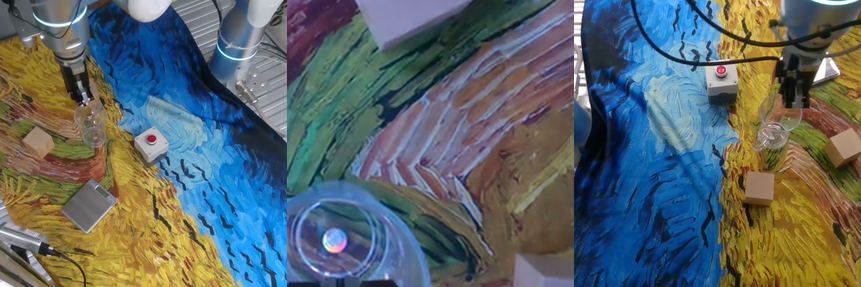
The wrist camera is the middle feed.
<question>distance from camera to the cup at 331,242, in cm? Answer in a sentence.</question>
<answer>The cup at 331,242 appears at a camera distance of 41.8 cm.</answer>
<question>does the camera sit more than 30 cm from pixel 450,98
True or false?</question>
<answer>True.</answer>
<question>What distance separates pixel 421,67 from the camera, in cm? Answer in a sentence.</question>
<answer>The estimated depth of pixel 421,67 from the camera is 42.1 cm.</answer>
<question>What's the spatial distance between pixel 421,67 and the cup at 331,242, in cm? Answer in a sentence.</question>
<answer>The straight-line distance between pixel 421,67 and the cup at 331,242 is 12.5 cm.</answer>
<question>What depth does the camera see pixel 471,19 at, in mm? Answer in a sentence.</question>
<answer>Pixel 471,19 sits 424 mm from the camera.</answer>
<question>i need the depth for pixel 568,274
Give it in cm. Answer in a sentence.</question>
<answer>The range from the camera to pixel 568,274 is 39.0 cm.</answer>
